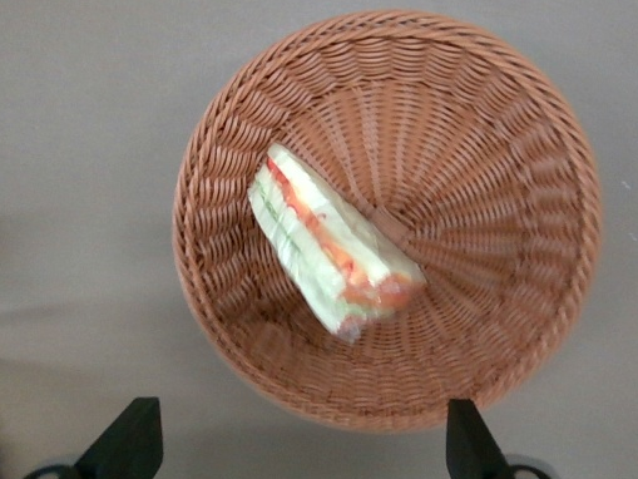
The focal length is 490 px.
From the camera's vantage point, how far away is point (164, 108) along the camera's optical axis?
1.232 feet

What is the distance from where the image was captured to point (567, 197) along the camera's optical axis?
1.062ft

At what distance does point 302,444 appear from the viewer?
0.432m

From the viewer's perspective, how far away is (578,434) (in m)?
0.415

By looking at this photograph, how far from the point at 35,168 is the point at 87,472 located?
13.43 inches

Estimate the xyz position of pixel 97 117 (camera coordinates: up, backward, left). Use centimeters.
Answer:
(9.3, -38.0, 16.8)

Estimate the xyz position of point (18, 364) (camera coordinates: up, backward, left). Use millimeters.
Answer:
(-108, -429, 259)

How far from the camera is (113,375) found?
427 millimetres

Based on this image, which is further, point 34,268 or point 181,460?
point 181,460

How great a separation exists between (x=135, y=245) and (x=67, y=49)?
153 mm

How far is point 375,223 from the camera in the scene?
369 mm

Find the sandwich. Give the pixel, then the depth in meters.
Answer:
(330, 245), 0.285 meters

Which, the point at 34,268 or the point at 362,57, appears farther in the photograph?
the point at 34,268

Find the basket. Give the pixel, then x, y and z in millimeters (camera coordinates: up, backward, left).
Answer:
(503, 105), at (92, -328, -127)

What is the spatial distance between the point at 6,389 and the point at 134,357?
0.120m

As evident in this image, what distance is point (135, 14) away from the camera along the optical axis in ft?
1.187

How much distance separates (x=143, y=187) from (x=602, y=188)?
35.9cm

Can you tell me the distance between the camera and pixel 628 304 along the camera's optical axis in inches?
15.22

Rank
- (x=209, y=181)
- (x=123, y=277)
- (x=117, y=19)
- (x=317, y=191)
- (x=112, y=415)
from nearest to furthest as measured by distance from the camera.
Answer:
(x=317, y=191), (x=209, y=181), (x=117, y=19), (x=123, y=277), (x=112, y=415)
